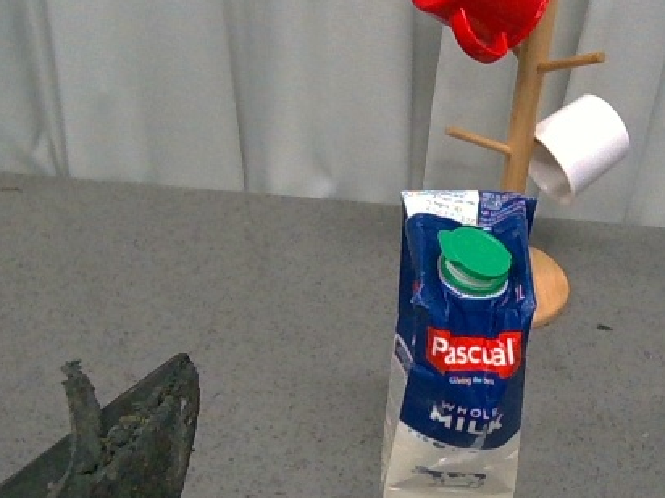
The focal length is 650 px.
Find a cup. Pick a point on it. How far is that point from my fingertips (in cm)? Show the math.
Where the fingertips would meet: at (468, 378), depth ≈ 10.2 cm
Cup: at (585, 137), depth ≈ 51.0 cm
Ahead = object depth - fingertip depth = 51.0 - 10.2 = 40.8 cm
Right of the fingertips ≈ 13.4 cm
Down from the fingertips ≈ -11.7 cm
Total distance = √(ahead² + right² + down²) = √(40.8² + 13.4² + (-11.7)²) = 44.5 cm
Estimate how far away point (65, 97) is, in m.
0.68
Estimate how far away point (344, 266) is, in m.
0.61
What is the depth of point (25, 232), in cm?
62.8
